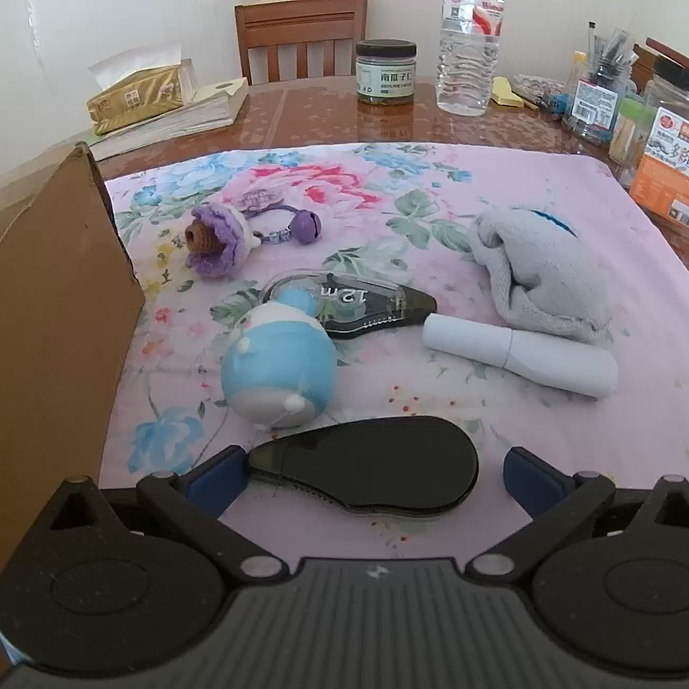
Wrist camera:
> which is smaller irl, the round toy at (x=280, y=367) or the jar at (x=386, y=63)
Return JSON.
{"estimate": "round toy"}
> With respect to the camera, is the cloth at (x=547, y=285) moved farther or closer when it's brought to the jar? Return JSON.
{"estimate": "farther"}
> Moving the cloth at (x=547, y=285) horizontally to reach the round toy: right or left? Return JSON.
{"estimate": "left"}
